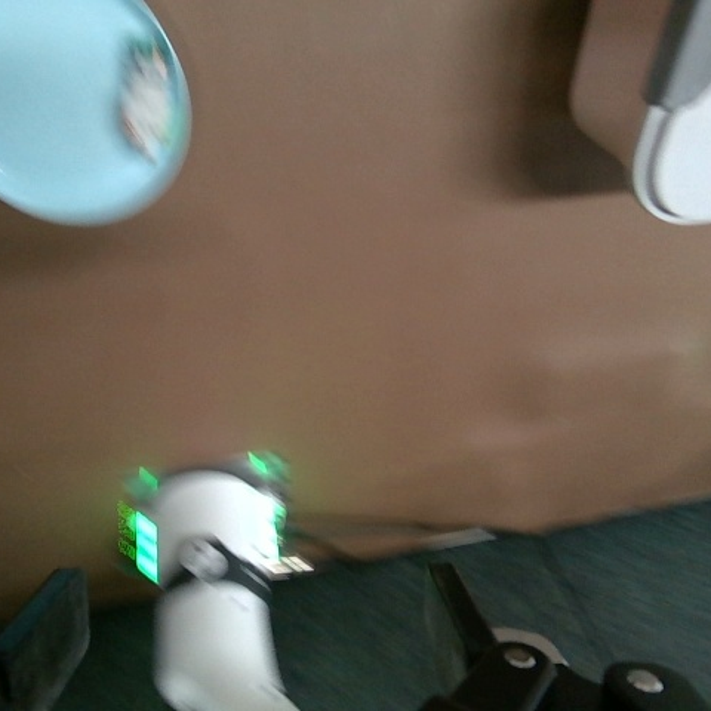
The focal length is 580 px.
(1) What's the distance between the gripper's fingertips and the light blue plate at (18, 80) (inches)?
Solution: 16.4
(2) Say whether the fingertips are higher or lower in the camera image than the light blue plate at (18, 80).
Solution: lower
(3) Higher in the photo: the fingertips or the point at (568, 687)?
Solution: the fingertips
